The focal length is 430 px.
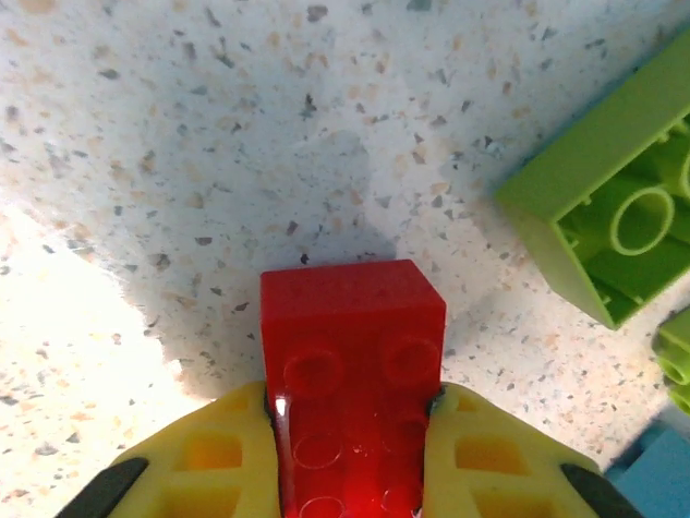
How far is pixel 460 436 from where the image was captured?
0.069 m

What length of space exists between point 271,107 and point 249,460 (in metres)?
0.060

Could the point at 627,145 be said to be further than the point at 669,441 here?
No

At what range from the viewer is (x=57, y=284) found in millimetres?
79

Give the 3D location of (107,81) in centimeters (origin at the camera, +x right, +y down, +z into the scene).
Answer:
(-3.9, -2.9, 6.9)

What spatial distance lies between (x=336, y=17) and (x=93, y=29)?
3.9 cm

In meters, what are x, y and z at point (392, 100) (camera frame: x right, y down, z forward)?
(0.009, -0.030, 0.080)

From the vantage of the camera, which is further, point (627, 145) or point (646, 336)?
point (646, 336)

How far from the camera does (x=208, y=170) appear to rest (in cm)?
7.8

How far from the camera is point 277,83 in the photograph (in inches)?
2.95

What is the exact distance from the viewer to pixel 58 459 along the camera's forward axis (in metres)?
0.094

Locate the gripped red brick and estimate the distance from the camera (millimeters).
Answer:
(353,346), 74 millimeters

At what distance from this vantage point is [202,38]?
7.0cm

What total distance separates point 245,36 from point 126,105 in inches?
0.91

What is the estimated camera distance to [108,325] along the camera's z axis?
0.278ft

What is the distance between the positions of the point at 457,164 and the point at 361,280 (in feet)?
0.104

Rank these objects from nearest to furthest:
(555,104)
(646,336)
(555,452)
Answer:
(555,452) → (555,104) → (646,336)

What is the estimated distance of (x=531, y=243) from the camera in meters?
0.089
